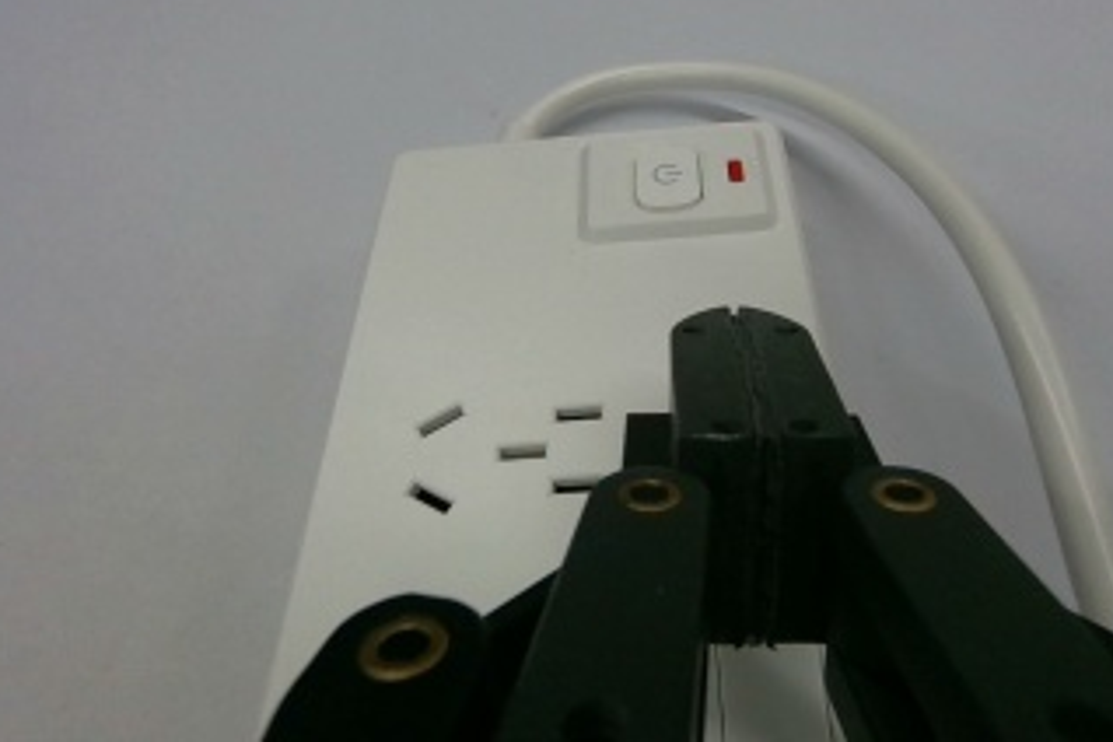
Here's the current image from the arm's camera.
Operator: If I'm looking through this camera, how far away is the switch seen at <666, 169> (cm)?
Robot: The switch seen at <666, 169> is at a depth of 15.5 centimetres.
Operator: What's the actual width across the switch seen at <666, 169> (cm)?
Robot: For the switch seen at <666, 169>, the width is 1.3 centimetres.
